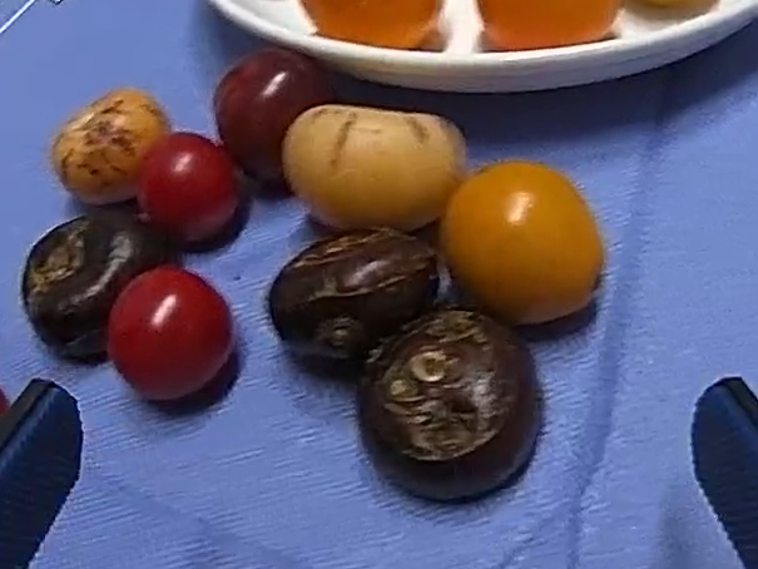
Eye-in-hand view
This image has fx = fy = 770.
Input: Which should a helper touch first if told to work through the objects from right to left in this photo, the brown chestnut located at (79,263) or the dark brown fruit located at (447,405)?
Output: The dark brown fruit
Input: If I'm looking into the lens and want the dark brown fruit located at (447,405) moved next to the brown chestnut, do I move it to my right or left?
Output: Right
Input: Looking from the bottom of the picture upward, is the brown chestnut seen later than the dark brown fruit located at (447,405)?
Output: Yes
